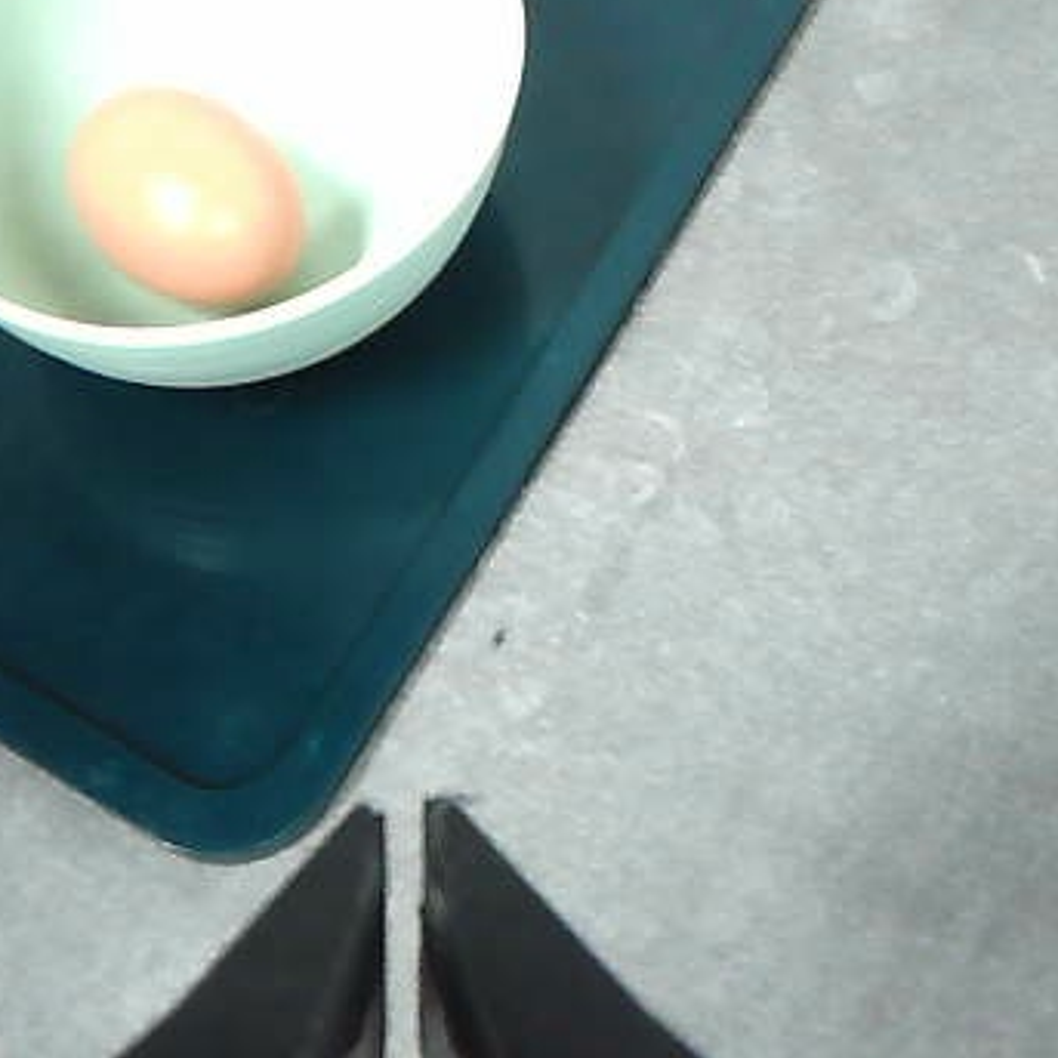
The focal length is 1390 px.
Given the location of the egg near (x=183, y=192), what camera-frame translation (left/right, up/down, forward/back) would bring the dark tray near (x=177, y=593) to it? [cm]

Right 0 cm, up 8 cm, back 1 cm

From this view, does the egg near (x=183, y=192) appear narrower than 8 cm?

Yes

